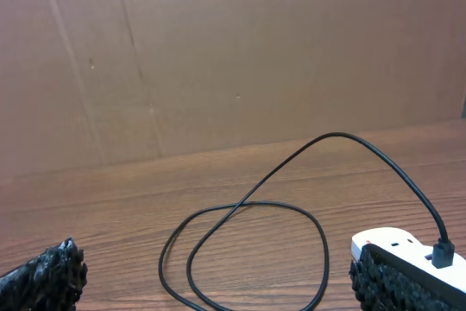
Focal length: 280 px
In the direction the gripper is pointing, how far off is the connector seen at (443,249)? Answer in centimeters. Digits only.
9.5
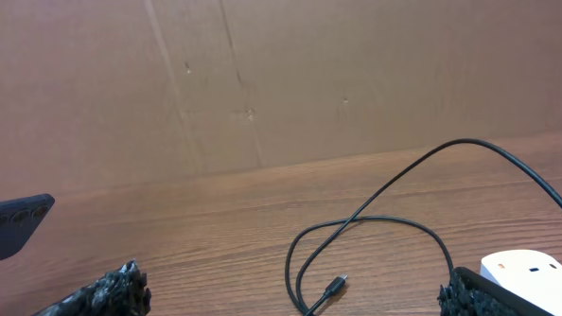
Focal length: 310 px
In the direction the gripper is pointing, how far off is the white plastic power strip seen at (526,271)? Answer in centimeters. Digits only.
14.0
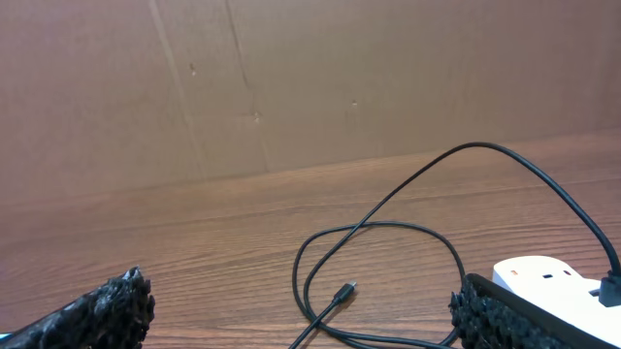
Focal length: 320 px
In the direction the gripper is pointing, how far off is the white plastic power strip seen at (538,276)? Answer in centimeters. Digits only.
14.2
